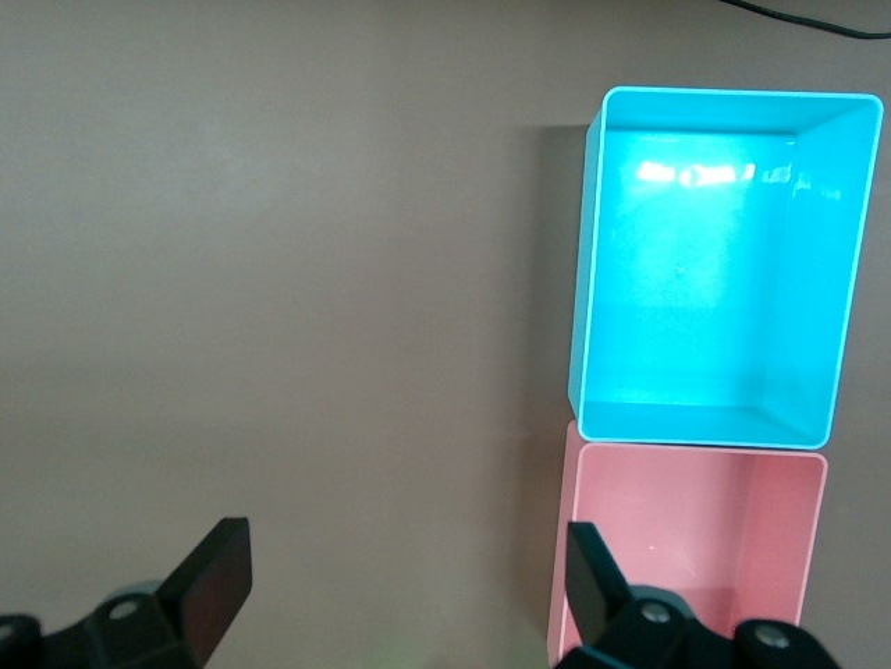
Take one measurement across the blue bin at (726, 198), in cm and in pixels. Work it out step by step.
Real span ≈ 32.3 cm
Opposite edges: (711, 443), (737, 90)
Span in pixels = √((737 - 711)² + (443 - 90)²) = 354 px
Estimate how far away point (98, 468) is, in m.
0.635
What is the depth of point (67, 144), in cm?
57.5
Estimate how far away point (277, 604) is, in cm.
66.0
